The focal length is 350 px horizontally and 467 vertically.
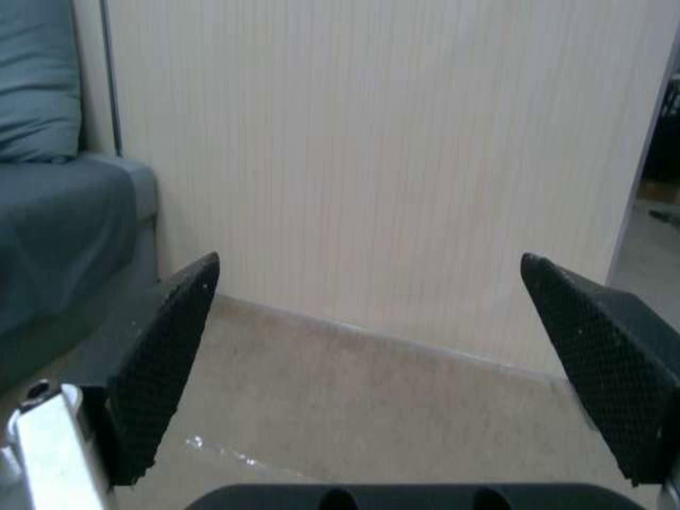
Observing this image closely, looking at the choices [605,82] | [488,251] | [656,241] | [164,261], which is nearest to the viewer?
[605,82]

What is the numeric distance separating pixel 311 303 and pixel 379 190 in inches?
12.45

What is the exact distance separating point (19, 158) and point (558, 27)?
119.8 cm

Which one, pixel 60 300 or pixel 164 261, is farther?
pixel 164 261

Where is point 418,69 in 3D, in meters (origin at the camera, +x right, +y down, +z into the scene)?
(0.171, -0.293, 0.741)

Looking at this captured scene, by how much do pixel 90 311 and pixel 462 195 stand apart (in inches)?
34.99

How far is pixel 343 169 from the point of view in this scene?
0.847m

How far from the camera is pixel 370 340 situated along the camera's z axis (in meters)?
0.947

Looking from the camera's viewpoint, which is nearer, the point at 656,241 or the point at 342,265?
the point at 342,265

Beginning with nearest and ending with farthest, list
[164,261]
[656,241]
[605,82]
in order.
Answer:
[605,82], [164,261], [656,241]

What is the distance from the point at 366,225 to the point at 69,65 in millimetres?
821

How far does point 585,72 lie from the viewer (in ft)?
2.193

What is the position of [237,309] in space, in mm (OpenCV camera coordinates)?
(-292, 124, 994)

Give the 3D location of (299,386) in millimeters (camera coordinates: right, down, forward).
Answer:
(-90, 228, 778)

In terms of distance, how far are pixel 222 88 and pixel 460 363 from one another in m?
0.802

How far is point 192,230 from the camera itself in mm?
1010

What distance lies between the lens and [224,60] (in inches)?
33.04

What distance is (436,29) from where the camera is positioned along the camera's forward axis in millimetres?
710

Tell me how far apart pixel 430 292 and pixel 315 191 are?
35.1cm

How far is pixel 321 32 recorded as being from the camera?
0.767 m

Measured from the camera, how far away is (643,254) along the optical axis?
1.755 m

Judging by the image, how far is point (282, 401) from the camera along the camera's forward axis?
737 mm
